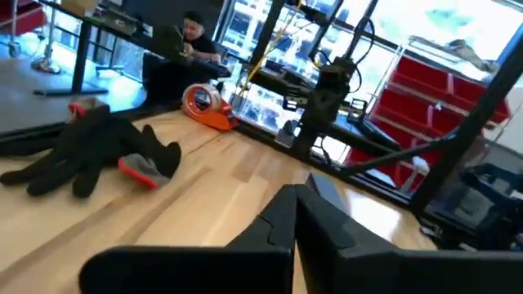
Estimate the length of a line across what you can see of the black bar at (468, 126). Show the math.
Actual size: about 4.6 cm
Edge pixels: (463, 122), (479, 133)
Size in the image = sqrt((479 - 463)^2 + (133 - 122)^2) = 19 px
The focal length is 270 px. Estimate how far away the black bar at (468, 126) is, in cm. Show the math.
Depth = focal length * actual size / size in the image = 270 * 4.6 / 19 = 65.4 cm
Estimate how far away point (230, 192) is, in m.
0.449
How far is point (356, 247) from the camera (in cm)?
5.7
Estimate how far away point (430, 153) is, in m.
0.708
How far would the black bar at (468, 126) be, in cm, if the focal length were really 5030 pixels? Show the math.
Depth = focal length * actual size / size in the image = 5030 * 4.6 / 19 = 1217.8 cm
